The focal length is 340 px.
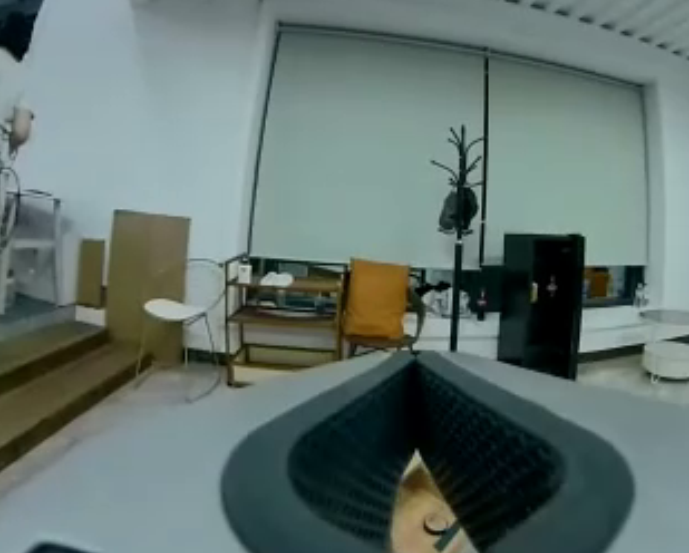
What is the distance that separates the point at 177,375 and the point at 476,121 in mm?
2735

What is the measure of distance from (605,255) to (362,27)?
2.815 metres

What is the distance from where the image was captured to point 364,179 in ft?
7.643

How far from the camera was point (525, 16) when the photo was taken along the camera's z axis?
181.4 centimetres

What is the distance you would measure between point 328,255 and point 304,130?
3.010 feet

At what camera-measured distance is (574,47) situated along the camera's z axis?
1.853 metres

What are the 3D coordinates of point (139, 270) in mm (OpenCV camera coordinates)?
(-1393, 13, 2234)

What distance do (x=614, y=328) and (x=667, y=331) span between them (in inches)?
27.06

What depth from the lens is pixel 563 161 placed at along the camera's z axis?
2265mm

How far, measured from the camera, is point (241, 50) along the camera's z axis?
6.633 feet

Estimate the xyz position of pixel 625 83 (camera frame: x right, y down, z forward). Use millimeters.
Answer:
(2616, -1705, 2111)

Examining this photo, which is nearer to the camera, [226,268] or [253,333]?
[226,268]

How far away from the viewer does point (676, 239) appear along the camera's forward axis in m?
2.148

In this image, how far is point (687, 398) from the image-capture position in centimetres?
149.8

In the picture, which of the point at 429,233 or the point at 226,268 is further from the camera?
the point at 429,233

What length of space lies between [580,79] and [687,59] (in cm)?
137.2

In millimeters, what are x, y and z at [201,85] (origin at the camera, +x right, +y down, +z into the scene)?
(-1046, -1256, 2068)

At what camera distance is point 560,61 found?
6.772ft

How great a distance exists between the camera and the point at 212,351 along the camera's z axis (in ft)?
7.600

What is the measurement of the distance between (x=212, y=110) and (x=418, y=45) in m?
1.616
